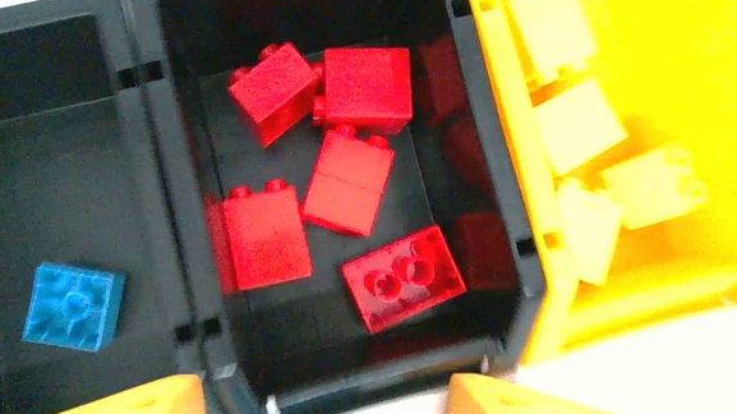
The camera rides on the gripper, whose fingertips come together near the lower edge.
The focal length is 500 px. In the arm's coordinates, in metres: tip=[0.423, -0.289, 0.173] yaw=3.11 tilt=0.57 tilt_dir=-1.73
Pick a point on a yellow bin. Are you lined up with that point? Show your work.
Yellow bin: pixel (509, 65)
Going straight down, the gripper lands at: (296, 320)
Offset right in the picture ~ 0.072 m
Offset up in the picture ~ 0.095 m
Picture right, in the arm's axes = (cos(yaw), sin(yaw)) = (cos(3.11), sin(3.11)) = (-1.000, 0.032)
Picture up, in the arm's axes = (-sin(yaw), cos(yaw)) = (-0.032, -1.000)
Move = offset right * picture right + offset up * picture up = 0.072 * (-1.000, 0.032) + 0.095 * (-0.032, -1.000) = (-0.075, -0.093) m
Target = tip + move = (0.423, -0.289) + (-0.075, -0.093) = (0.348, -0.382) m
Distance to move = sqrt((-0.075)**2 + (-0.093)**2) = 0.119 m
Lined up (within 0.02 m)? 0.119 >= 0.02, so no
